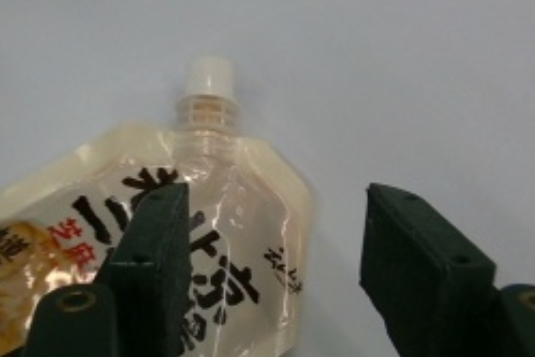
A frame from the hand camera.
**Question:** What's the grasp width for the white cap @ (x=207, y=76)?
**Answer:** about 1.6 cm

